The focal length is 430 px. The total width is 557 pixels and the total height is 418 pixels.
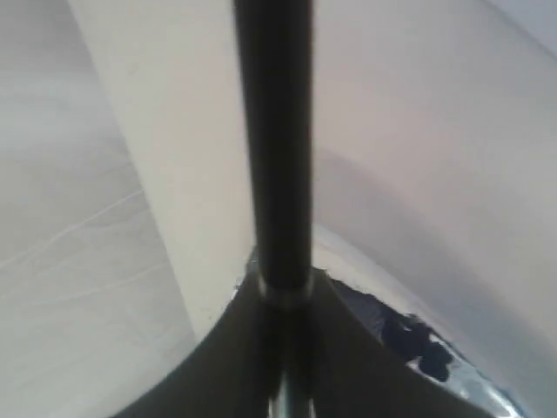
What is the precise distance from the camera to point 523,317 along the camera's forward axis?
6.07 inches

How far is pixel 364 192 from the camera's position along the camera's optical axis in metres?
0.189

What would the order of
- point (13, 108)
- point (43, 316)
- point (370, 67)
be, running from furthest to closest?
point (43, 316) > point (13, 108) > point (370, 67)

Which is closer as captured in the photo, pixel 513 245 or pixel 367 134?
pixel 513 245

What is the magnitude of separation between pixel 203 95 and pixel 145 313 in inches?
21.32

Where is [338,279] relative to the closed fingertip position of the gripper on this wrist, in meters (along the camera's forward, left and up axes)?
(0.108, -0.031, -0.013)

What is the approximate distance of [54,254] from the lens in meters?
0.530

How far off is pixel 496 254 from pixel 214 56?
0.165 m

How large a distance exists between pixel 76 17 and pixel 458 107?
390 millimetres

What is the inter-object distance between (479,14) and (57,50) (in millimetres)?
404

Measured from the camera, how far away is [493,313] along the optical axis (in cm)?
16.5

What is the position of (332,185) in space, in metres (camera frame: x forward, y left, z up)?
(0.205, -0.026, 0.003)

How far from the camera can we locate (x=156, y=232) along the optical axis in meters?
0.625

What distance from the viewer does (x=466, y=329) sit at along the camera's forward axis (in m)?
0.179

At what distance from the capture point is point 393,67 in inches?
5.71

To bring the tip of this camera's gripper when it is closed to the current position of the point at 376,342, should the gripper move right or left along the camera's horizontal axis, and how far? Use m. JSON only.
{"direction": "right", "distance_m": 0.017}

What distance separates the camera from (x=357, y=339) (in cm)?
8.3

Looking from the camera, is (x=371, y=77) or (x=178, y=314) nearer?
(x=371, y=77)

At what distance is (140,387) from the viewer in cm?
81.1

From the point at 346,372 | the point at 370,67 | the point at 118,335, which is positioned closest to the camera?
the point at 346,372

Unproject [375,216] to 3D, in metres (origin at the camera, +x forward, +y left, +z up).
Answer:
(0.191, -0.043, -0.012)

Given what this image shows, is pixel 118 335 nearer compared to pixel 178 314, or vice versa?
pixel 118 335

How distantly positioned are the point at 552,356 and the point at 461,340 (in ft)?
0.108

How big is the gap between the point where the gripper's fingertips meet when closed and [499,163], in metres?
0.079

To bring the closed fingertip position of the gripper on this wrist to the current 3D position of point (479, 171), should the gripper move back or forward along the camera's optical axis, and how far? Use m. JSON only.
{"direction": "forward", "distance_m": 0.019}

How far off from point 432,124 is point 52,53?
390mm

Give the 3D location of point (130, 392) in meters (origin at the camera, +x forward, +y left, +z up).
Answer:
(0.795, 0.271, -0.371)
